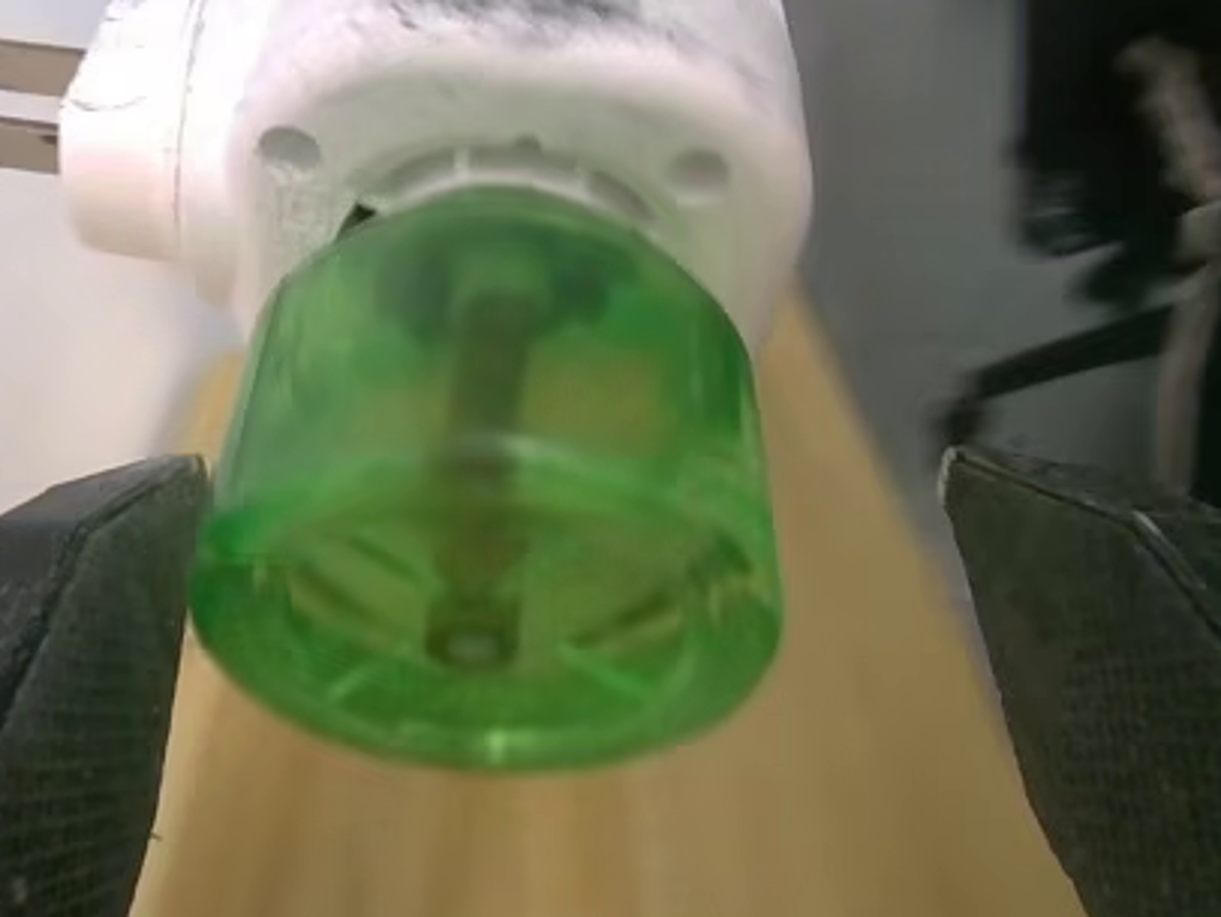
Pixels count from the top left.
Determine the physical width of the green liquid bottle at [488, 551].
Somewhere near 4.3 centimeters.
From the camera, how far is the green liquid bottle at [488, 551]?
Somewhere near 8.9 centimeters.
